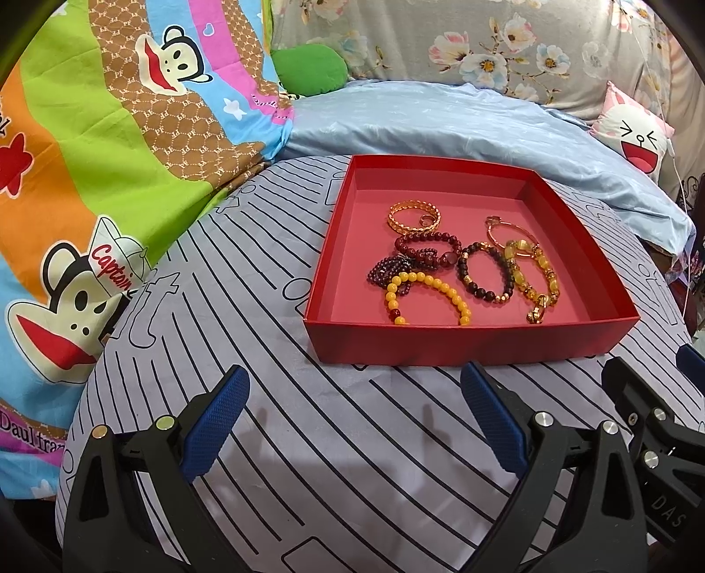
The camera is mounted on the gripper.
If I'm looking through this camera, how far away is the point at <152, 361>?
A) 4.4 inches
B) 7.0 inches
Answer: B)
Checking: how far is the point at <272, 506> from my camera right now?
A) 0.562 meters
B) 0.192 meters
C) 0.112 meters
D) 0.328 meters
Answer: C)
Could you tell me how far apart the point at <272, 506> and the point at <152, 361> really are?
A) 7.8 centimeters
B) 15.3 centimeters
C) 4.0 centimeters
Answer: B)
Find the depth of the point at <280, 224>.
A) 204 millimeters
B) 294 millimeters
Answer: B)
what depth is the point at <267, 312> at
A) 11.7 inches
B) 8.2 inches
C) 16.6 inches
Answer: B)
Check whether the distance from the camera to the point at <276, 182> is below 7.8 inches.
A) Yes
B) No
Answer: B)
